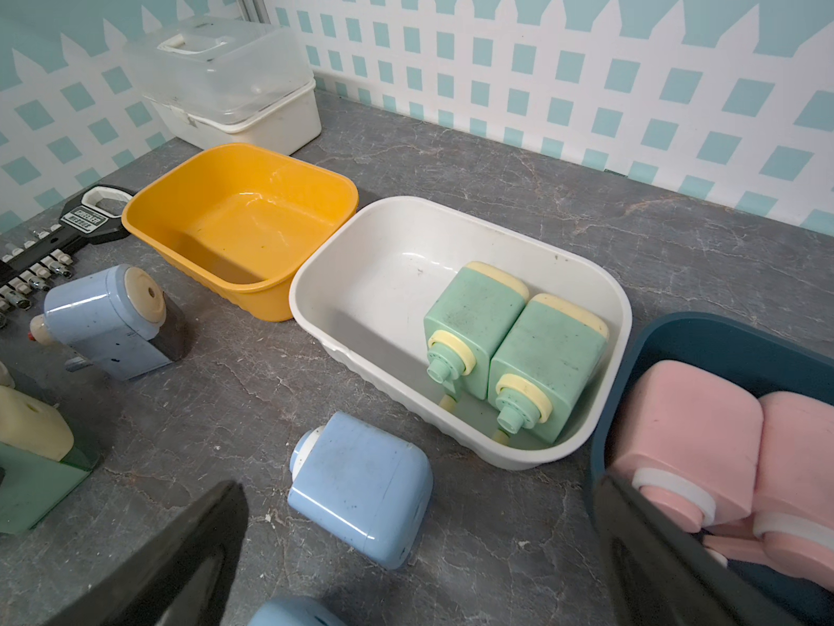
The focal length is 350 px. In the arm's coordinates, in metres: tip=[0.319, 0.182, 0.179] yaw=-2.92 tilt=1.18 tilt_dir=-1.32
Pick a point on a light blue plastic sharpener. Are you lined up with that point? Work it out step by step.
Light blue plastic sharpener: at (362, 475)
Going straight down, the gripper lands at: (438, 580)
Error right in the image ≈ -0.037 m
Error up in the image ≈ 0.035 m
Image right, in the arm's axes = (cos(yaw), sin(yaw)) = (cos(-2.92), sin(-2.92)) = (-0.976, -0.220)
Image up, in the arm's axes = (-sin(yaw), cos(yaw)) = (0.220, -0.976)
Move = error right × image right + error up × image up = -0.037 × (-0.976, -0.220) + 0.035 × (0.220, -0.976) = (0.044, -0.026) m
Target = tip + move = (0.319, 0.182) + (0.044, -0.026) = (0.363, 0.156) m
Distance to move = √(0.044² + (-0.026)²) = 0.051 m
Lined up (within 0.02 m)? 0.051 ≥ 0.02, so no
